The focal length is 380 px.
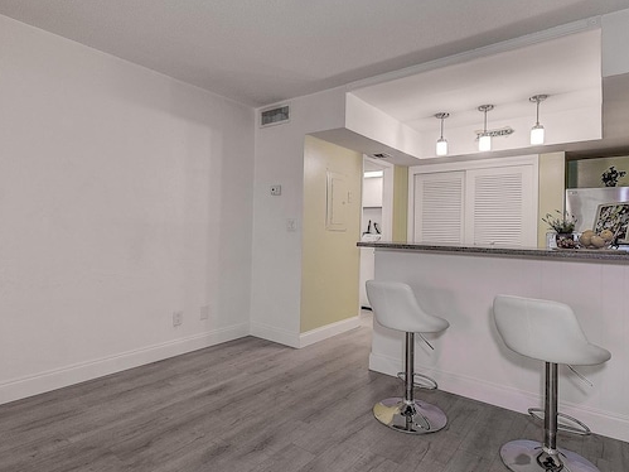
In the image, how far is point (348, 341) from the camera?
4253 millimetres

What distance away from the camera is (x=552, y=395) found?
79.1 inches

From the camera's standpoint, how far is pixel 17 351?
9.00ft

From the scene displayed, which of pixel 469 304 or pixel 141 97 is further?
pixel 141 97

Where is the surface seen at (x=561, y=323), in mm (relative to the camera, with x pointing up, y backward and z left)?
(-421, -1798, -1190)

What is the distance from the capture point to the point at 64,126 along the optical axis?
292cm

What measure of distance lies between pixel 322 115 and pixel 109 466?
320cm

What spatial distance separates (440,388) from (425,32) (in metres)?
2.65

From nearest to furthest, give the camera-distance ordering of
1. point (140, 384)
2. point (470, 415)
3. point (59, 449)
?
1. point (59, 449)
2. point (470, 415)
3. point (140, 384)

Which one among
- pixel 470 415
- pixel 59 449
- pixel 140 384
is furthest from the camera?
pixel 140 384

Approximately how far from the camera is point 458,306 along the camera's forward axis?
113 inches

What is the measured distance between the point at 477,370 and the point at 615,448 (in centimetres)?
85

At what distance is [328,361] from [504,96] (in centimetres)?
311

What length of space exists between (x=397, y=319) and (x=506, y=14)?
6.90 ft

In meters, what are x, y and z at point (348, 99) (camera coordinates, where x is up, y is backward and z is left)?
(1.35, -3.67, -0.34)

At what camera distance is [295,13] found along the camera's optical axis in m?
2.43

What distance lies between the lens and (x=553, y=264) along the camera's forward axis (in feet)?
8.10

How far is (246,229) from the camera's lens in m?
4.37

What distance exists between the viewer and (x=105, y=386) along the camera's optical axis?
2.99 meters

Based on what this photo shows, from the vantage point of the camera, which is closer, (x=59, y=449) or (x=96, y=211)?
(x=59, y=449)

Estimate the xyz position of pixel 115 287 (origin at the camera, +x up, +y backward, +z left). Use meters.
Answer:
(-0.43, -3.25, 1.67)

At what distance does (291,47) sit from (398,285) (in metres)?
1.97

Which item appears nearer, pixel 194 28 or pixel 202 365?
pixel 194 28
